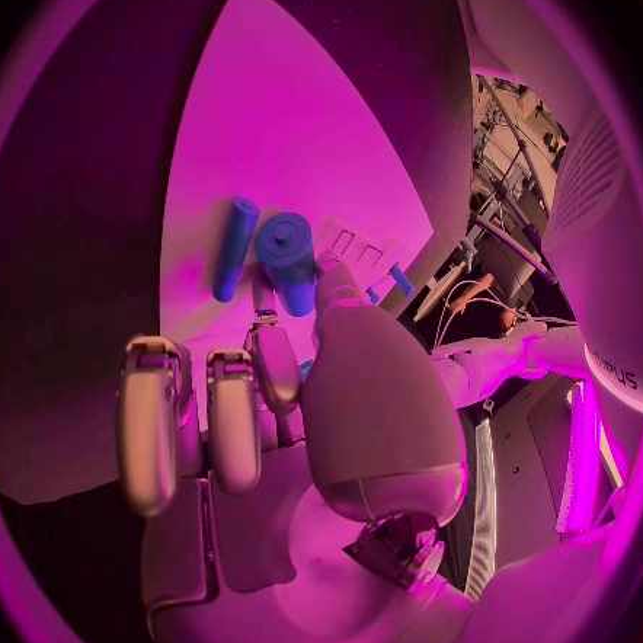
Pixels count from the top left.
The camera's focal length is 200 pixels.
Query: Who's closer to the camera, the thinner blue bar at x=234, y=248 or the spot at pixel x=352, y=184?
Result: the thinner blue bar at x=234, y=248
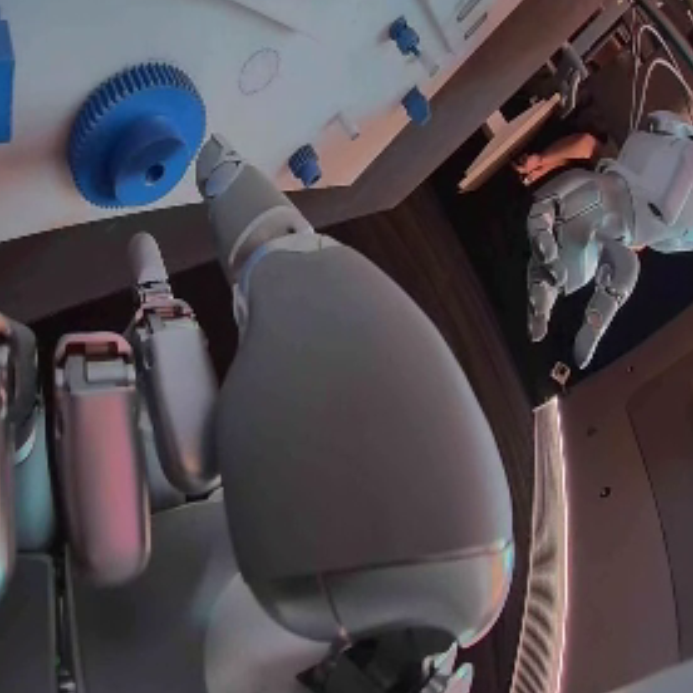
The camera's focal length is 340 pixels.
Query: Who's closer to the camera, the blue gear at x=136, y=129 or the spot at pixel x=202, y=224?
Result: the blue gear at x=136, y=129
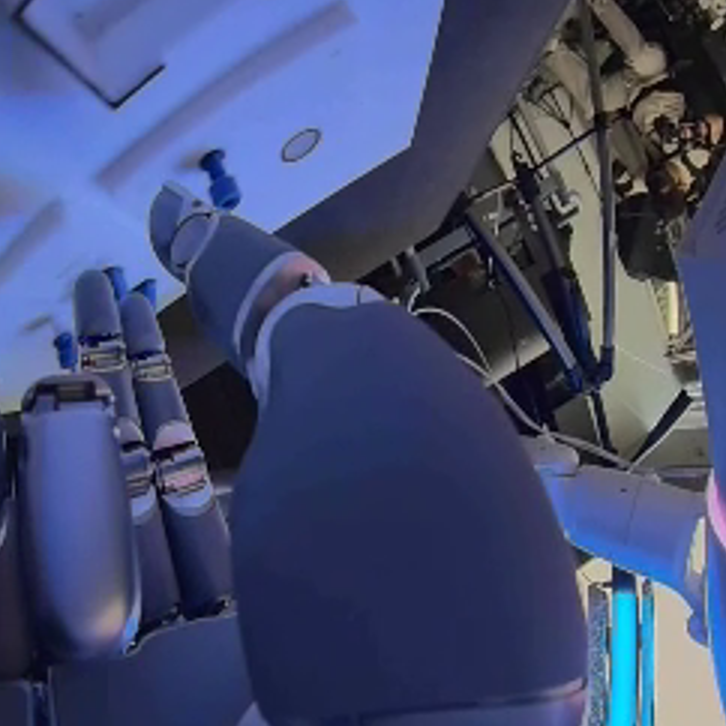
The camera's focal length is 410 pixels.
Query: Who's closer to the camera, the spot at pixel x=22, y=163 or the spot at pixel x=349, y=178?
Result: the spot at pixel x=22, y=163
